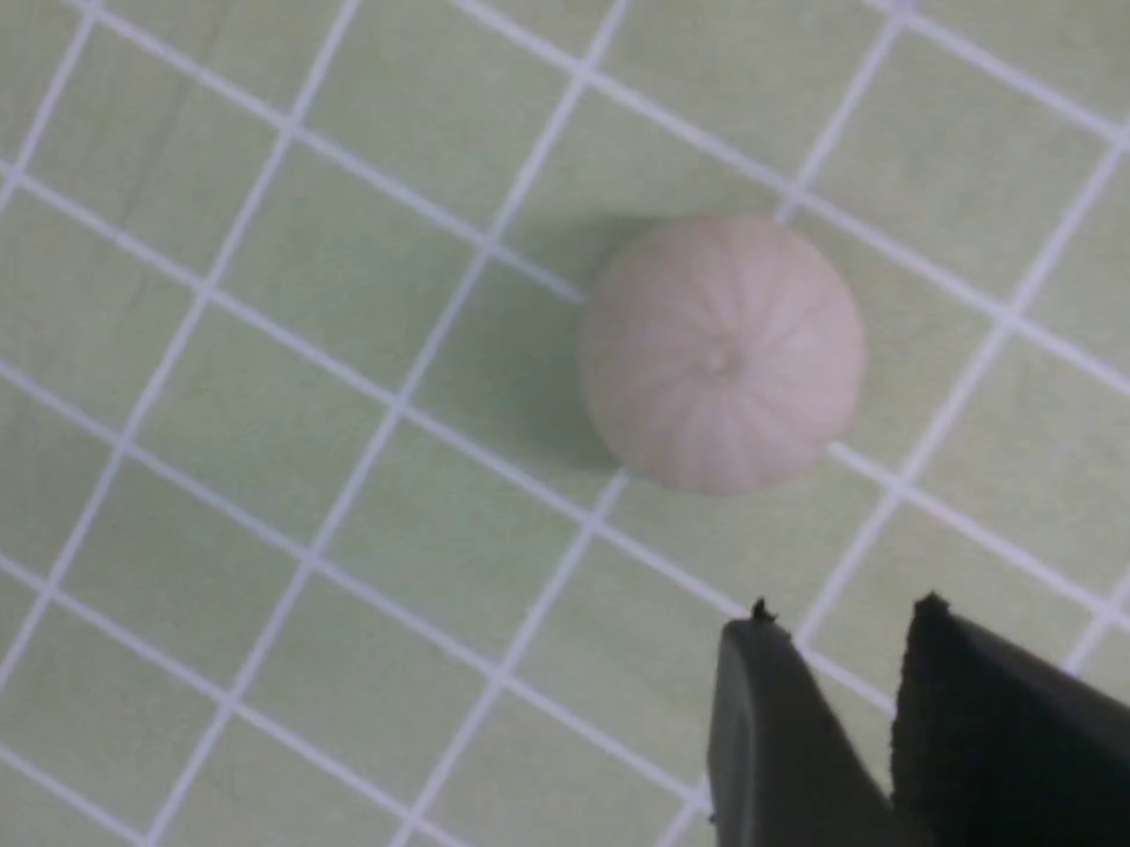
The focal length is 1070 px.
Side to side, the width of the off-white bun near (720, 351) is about fifty-two millimetres.
